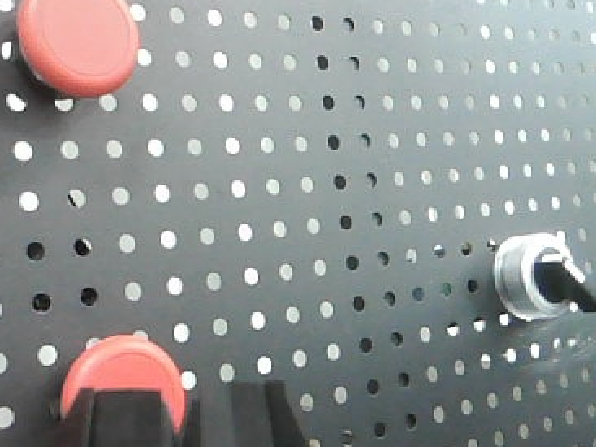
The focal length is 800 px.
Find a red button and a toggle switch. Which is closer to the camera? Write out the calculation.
Red button: pixel (127, 363), depth: about 23.4 cm
Toggle switch: pixel (533, 277), depth: about 33.4 cm
Compare the depths: 23.4 < 33.4
Closer: red button
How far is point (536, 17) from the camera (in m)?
0.381
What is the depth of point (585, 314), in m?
0.375
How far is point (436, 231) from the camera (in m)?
0.330
